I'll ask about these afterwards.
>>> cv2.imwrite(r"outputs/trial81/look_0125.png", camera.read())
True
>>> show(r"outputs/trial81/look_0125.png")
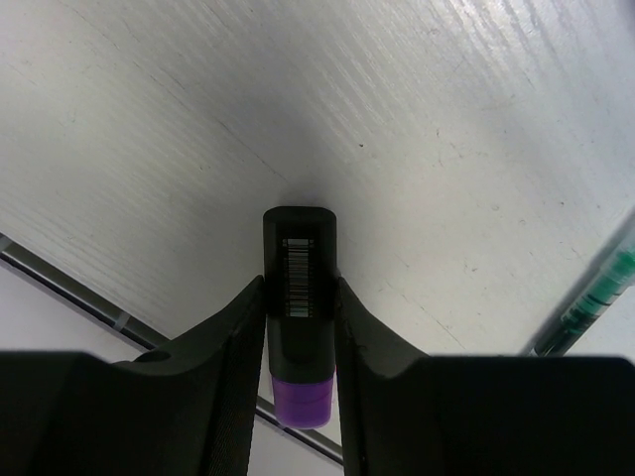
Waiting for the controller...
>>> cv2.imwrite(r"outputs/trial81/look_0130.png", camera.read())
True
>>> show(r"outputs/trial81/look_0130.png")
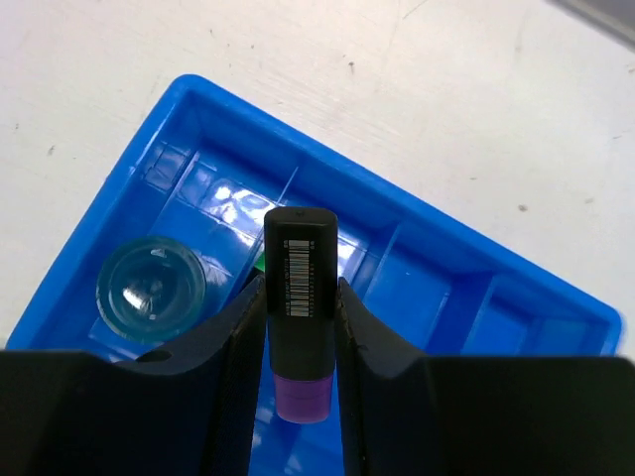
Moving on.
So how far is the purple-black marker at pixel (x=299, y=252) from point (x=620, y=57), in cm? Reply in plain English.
Around 45.5 centimeters.
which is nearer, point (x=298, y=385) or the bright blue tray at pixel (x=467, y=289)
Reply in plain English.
Point (x=298, y=385) is closest.
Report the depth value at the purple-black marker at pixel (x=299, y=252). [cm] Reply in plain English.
It's about 13.2 centimeters away.
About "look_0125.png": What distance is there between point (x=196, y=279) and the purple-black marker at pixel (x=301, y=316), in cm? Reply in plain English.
My estimate is 4.5 centimeters.
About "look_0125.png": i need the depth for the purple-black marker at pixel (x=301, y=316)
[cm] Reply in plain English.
It's about 13.7 centimeters away.
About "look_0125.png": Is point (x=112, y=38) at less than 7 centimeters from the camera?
nope
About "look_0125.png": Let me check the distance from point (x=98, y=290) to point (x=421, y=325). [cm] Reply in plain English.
Close to 13.2 centimeters.
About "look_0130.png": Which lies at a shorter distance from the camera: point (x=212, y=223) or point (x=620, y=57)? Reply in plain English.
Point (x=212, y=223) is nearer the lens.
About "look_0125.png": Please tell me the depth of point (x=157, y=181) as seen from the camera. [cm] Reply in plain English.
Depth: 12.8 centimeters.
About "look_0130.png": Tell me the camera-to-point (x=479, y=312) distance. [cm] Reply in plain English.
It's 28.2 centimeters away.
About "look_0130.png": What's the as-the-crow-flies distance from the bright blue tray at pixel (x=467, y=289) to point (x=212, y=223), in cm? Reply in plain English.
That's roughly 21.0 centimeters.
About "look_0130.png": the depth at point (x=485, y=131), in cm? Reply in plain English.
Its depth is about 36.2 centimeters.
